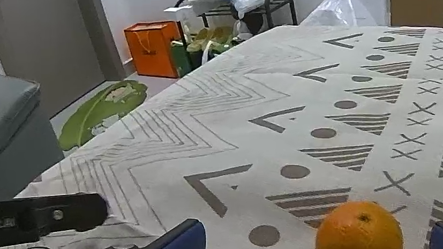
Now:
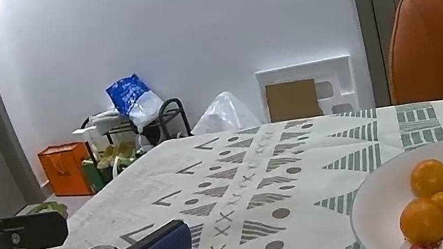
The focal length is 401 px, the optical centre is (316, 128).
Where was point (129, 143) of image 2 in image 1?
[226, 28]
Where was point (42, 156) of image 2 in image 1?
[128, 32]
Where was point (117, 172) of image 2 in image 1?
[207, 58]
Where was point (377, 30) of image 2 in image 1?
out of view
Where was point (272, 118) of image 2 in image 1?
[392, 26]
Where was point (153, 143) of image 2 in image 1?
[253, 32]
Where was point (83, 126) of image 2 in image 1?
[177, 5]
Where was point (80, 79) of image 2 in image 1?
out of view
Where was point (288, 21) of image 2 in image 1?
out of view
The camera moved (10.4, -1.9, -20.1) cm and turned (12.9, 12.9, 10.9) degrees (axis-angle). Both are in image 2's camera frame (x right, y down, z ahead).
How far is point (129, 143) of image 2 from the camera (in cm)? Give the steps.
Same point in image 1: (226, 28)
Lens distortion: too large to triangulate
Depth: about 208.2 cm
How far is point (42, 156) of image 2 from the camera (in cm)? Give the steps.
Same point in image 1: (128, 32)
Lens distortion: too large to triangulate
Depth: about 226.1 cm
